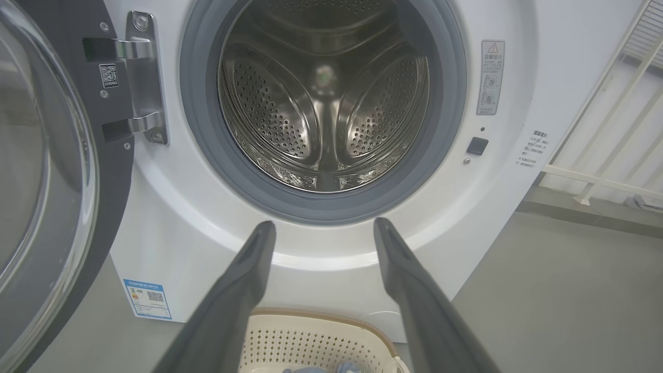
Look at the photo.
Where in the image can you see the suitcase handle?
I can't spot any suitcase handle.
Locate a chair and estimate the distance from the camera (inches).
I can't answer that: there isn't a chair in the photo.
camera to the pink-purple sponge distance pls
There isn't a pink-purple sponge in this view.
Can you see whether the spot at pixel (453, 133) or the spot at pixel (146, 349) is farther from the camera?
the spot at pixel (146, 349)
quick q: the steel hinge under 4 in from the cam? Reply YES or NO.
NO
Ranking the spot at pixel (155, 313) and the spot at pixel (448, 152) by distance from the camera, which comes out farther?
the spot at pixel (155, 313)
